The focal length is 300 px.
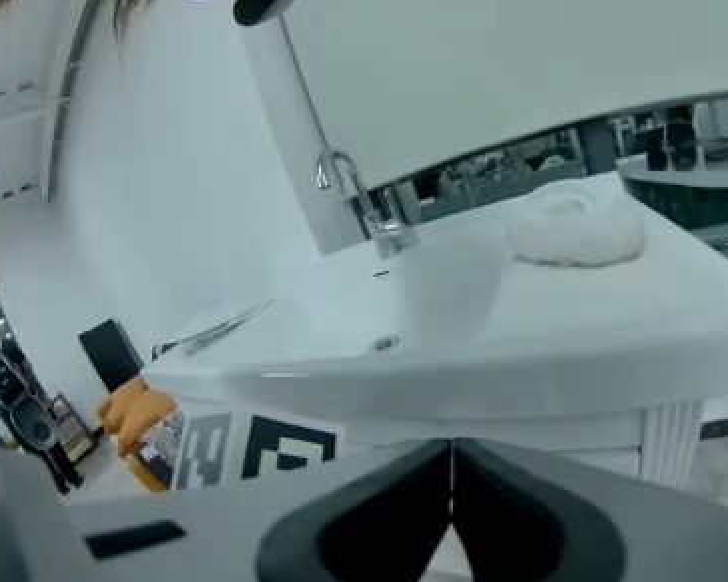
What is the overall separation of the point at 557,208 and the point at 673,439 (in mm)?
274

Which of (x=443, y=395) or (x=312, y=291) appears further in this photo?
(x=312, y=291)

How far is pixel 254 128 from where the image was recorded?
2.733 feet

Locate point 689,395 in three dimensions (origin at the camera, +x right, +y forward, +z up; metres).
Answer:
(0.170, 0.097, -0.060)

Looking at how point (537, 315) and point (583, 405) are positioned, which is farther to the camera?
point (537, 315)

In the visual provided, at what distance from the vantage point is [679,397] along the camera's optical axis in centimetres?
10.0

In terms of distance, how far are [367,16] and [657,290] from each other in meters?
0.960

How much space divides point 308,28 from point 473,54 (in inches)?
21.28

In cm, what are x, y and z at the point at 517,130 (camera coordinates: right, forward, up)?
(35.6, 62.0, 40.4)

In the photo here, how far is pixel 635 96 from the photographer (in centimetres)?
42.7

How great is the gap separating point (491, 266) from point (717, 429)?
0.920m

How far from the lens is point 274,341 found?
65.7 centimetres

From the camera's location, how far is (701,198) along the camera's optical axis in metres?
0.720

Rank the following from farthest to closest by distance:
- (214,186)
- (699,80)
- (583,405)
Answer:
(214,186)
(699,80)
(583,405)

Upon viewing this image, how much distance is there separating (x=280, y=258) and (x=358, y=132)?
45.5 cm

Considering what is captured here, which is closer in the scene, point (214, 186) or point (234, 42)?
point (234, 42)

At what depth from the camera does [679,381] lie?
3.87 inches

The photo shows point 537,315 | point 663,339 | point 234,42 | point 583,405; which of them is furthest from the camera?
point 234,42

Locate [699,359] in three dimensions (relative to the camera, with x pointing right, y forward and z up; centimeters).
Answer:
(16.3, 8.9, -3.7)

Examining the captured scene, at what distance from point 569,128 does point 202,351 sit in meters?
1.026

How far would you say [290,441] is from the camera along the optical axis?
0.548ft

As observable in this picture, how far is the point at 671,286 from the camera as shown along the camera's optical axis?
149mm

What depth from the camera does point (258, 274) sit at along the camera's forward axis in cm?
109.2
